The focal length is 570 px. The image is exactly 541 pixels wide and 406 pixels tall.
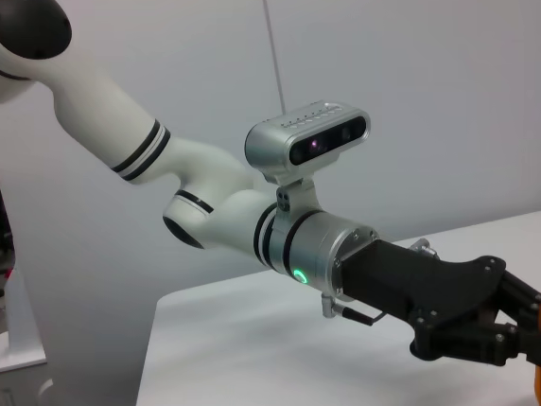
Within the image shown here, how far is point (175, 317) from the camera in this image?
798mm

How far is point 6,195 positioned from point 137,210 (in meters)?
0.189

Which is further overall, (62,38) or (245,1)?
(245,1)

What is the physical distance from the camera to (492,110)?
92.5 centimetres

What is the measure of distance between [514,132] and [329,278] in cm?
61.5

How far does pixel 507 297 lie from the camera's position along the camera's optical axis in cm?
41.0

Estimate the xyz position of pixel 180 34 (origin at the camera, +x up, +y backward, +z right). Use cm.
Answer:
(24.6, -84.1, -13.2)

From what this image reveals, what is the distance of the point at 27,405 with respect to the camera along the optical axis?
205.2 cm

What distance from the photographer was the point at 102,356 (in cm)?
94.3

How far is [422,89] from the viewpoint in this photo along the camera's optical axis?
0.904m

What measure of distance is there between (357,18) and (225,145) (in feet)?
0.908

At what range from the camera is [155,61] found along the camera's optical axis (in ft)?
2.775

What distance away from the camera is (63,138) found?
0.855m

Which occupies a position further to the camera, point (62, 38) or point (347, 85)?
point (347, 85)

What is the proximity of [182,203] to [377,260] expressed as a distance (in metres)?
0.242

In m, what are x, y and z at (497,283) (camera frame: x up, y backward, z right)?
(-0.057, -0.405, 0.160)

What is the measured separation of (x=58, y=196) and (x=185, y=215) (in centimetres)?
35.4

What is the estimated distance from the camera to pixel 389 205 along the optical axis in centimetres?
94.2

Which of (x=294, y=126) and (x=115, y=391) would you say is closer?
(x=294, y=126)

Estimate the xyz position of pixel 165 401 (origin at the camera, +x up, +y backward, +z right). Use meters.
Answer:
(-0.200, -0.584, -0.106)

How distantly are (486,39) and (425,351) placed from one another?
0.660 m
